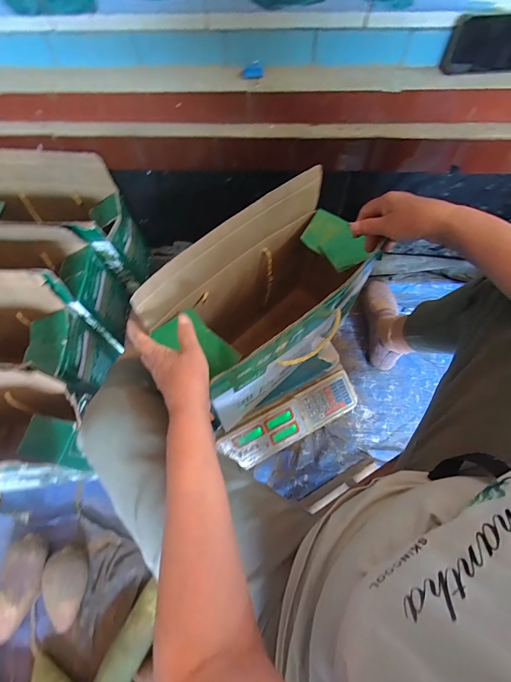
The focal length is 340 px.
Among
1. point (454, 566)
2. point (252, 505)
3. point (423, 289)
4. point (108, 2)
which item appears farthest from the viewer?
point (423, 289)

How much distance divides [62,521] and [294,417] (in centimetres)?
51.8

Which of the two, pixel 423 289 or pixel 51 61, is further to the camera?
pixel 423 289

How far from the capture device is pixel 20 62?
0.541 m

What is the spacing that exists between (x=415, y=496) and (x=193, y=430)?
218 millimetres

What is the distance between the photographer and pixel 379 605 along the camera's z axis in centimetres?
21.5

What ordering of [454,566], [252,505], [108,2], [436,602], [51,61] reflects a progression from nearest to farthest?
[436,602]
[454,566]
[252,505]
[108,2]
[51,61]

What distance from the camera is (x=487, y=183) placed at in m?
0.698

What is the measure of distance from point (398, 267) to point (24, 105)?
2.876 feet

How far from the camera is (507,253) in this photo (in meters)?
0.365

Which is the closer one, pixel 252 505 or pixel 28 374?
pixel 252 505

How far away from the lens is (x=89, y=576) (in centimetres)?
67.3

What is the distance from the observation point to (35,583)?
62.8 centimetres

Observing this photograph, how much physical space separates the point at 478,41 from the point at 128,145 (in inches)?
23.20

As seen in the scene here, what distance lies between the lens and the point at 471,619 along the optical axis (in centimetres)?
17.9

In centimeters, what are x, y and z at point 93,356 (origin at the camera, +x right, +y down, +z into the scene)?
(-32.5, 3.0, 69.0)

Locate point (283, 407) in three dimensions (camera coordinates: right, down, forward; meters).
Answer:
(0.060, 0.141, 0.737)

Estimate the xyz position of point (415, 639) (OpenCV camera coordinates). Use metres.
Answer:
(0.082, 0.153, 0.183)

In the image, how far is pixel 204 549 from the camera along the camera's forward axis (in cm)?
27.2

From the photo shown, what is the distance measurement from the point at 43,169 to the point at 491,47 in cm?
79.7

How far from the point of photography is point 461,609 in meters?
0.185

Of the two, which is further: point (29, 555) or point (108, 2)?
point (29, 555)

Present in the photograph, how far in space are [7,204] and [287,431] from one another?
2.543 feet
